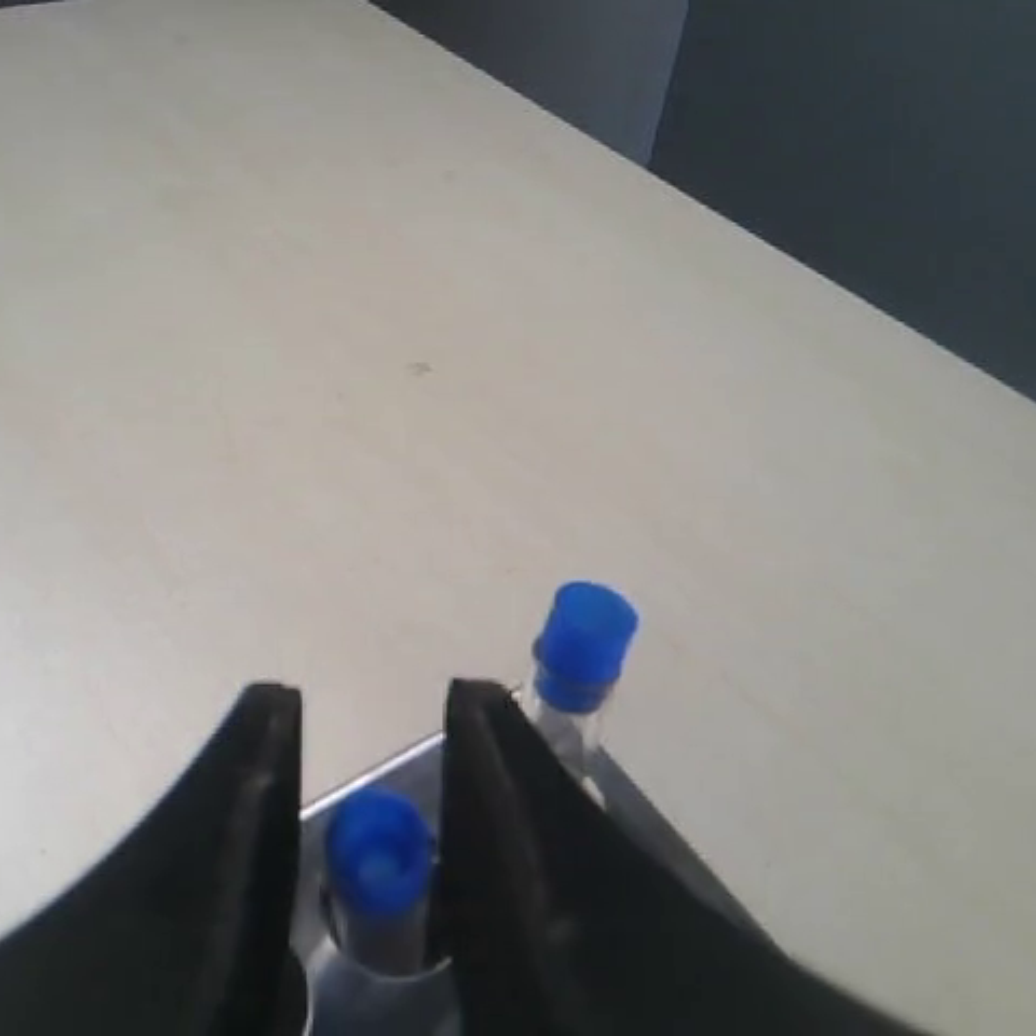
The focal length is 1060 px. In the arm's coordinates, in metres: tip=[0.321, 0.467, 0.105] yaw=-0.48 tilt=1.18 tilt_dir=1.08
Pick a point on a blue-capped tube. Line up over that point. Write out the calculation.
Blue-capped tube: pixel (380, 842)
Spot straight below the gripper: (376, 765)
Offset right in the picture ≈ 0.001 m
Offset up in the picture ≈ -0.008 m
Picture right, in the arm's axes = (cos(yaw), sin(yaw)) = (cos(-0.48), sin(-0.48)) = (0.887, -0.462)
Picture up, in the arm's axes = (-sin(yaw), cos(yaw)) = (0.462, 0.887)
Move = offset right × picture right + offset up × picture up = 0.001 × (0.887, -0.462) + (-0.008) × (0.462, 0.887) = (-0.003, -0.008) m
Goal = tip + move = (0.321, 0.467) + (-0.003, -0.008) = (0.318, 0.459) m
Distance to move = √((-0.003)² + (-0.008)²) = 0.009 m
Lined up before moving (within 0.02 m)? 0.009 < 0.02, so yes
